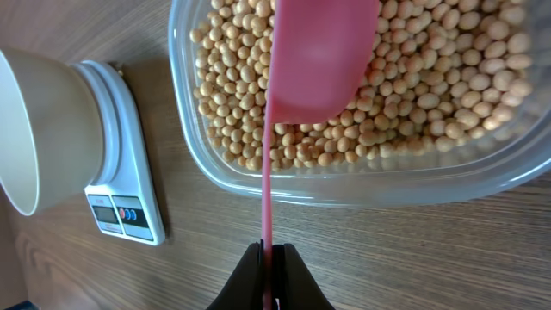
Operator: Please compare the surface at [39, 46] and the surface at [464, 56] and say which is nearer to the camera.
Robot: The surface at [464, 56]
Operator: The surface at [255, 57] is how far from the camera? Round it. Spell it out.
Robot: Thirteen centimetres
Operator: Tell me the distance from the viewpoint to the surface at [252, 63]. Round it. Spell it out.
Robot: Thirteen centimetres
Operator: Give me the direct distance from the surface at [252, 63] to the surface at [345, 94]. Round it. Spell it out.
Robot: Five centimetres
